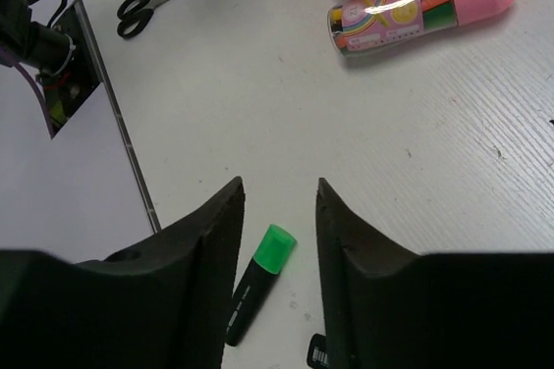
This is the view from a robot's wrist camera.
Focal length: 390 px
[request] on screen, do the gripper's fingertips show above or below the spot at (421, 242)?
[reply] above
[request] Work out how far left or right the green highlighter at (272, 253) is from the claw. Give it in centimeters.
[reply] left: 1.3 cm
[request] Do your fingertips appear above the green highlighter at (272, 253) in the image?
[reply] yes
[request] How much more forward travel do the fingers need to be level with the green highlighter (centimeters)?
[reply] ~4.7 cm
